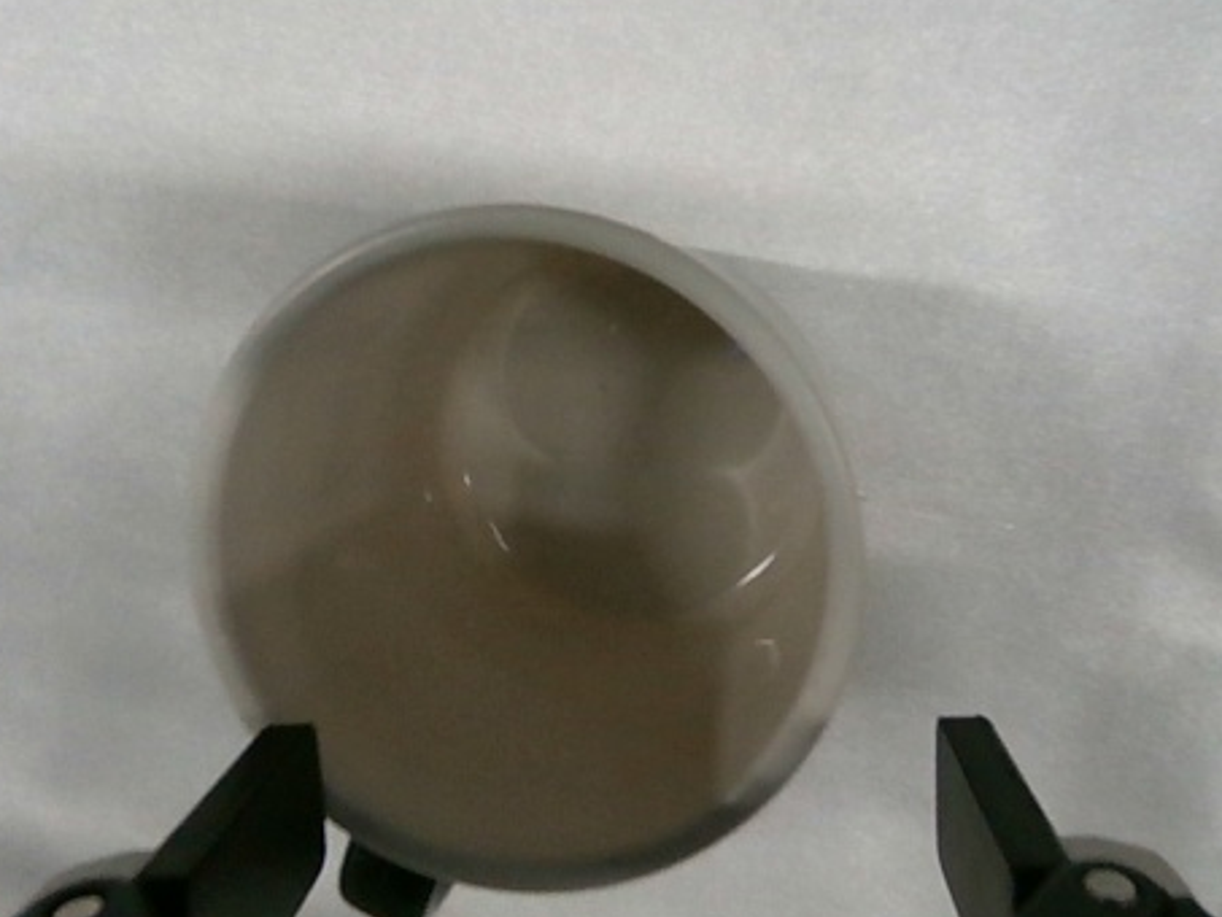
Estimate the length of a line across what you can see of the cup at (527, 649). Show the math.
Real size: about 10.6 cm
Edges: (511, 885), (559, 213)
Size in the image = sqrt((559 - 511)^2 + (885 - 213)^2) = 674 px
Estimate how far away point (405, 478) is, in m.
0.199
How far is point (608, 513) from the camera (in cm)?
21.2
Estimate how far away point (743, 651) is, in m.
0.194
